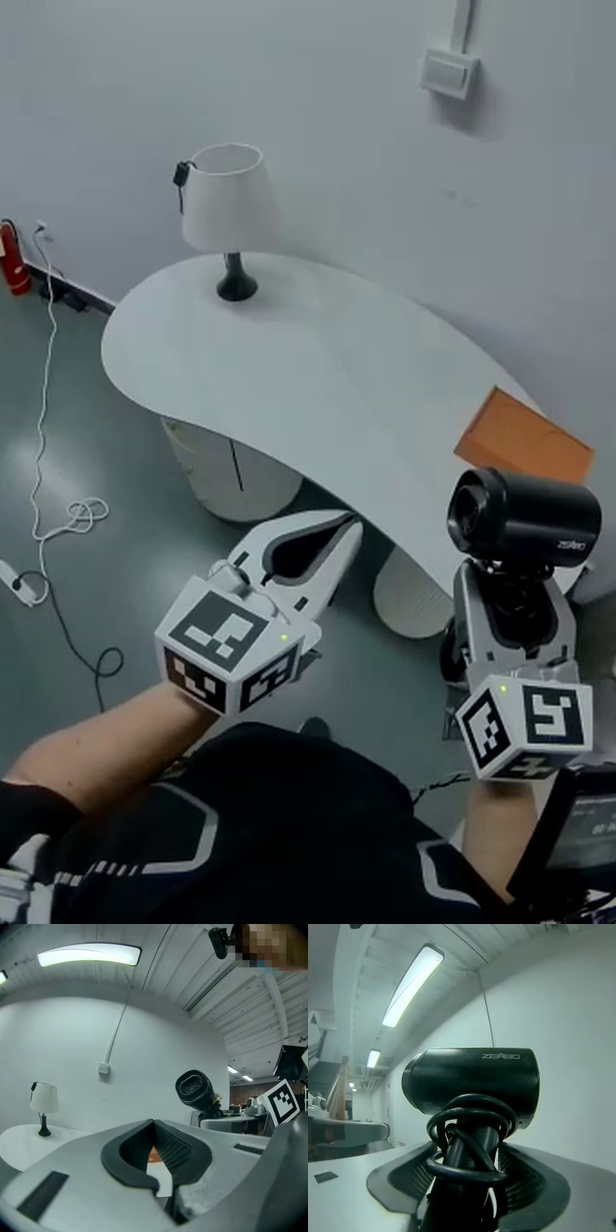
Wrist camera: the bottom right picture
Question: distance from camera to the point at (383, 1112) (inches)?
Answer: ~146.7 inches.

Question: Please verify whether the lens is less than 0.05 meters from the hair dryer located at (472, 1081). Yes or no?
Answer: No.

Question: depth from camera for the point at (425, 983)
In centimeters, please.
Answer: ~124.1 centimeters.

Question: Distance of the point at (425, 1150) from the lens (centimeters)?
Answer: ~8.2 centimeters.

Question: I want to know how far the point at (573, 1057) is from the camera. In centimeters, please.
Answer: ~51.6 centimeters.

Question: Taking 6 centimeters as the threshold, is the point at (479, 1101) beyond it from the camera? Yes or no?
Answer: Yes.

